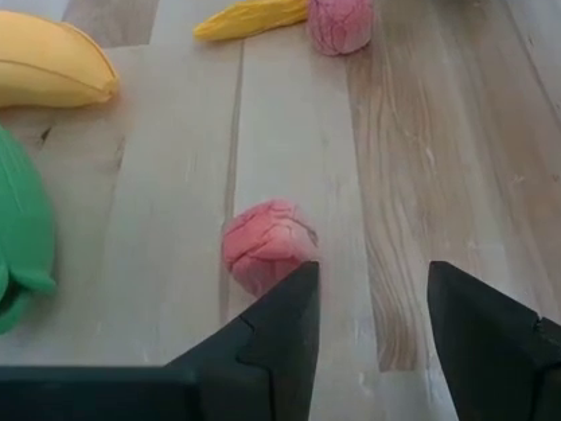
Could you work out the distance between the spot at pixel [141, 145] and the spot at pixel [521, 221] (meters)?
~0.140m

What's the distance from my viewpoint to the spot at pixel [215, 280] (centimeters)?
~14.3cm

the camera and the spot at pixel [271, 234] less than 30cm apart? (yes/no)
yes

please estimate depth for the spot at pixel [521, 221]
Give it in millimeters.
~137mm

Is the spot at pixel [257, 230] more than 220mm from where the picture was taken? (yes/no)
no

